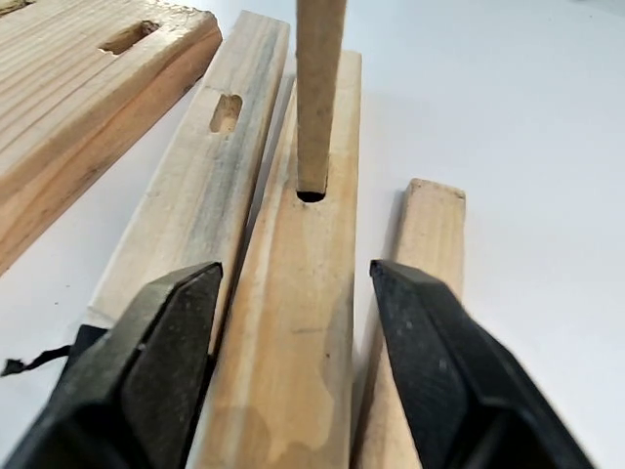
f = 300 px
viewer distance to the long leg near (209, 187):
0.123 m
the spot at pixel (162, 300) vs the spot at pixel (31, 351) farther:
the spot at pixel (31, 351)
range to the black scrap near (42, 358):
0.099 m
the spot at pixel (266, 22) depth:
0.202 m
